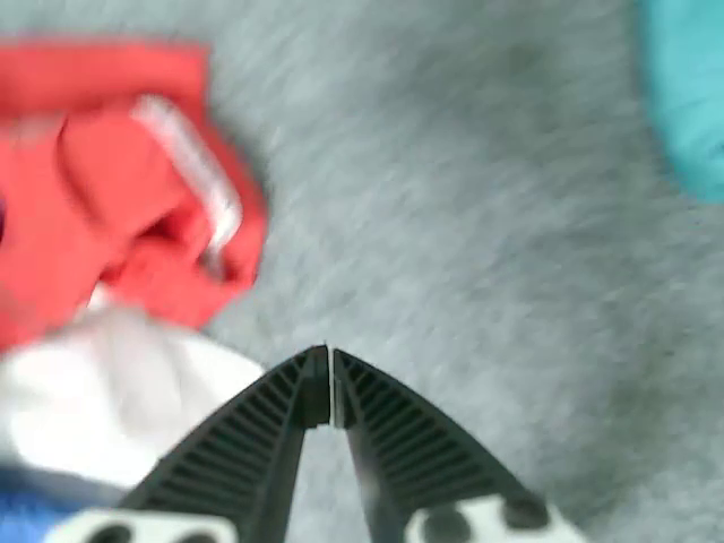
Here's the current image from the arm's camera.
### Tell me the distance from the camera to the red shirt near x=114, y=192. I need it in cm.
19.1

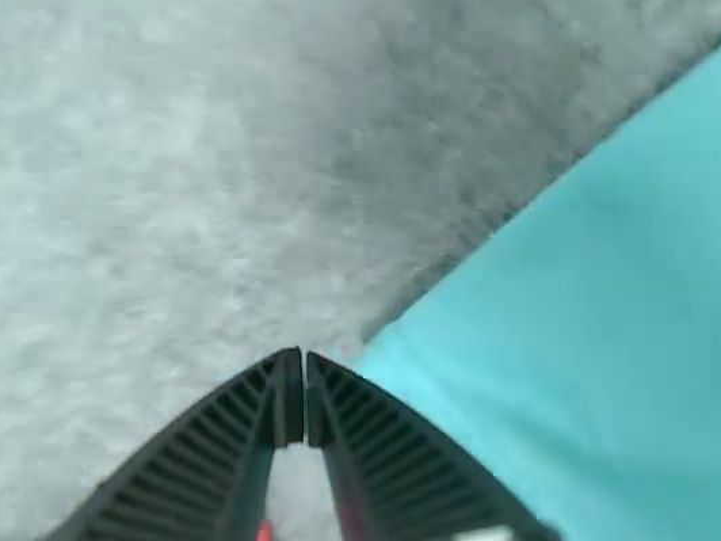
### Tell me the distance from the camera to the teal shirt near x=613, y=342. I need it in cm.
16.8

